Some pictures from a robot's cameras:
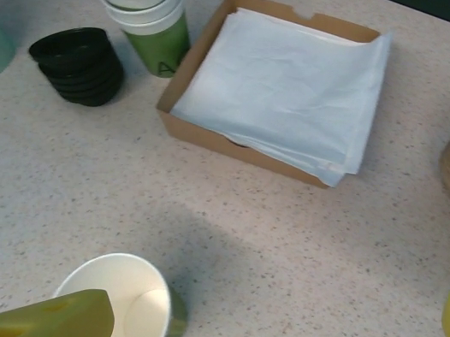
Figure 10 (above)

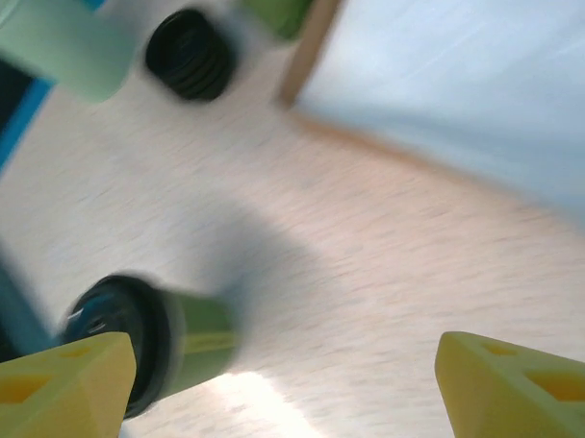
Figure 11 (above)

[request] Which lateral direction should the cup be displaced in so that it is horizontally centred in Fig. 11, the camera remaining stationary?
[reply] right
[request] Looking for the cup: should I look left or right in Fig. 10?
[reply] left
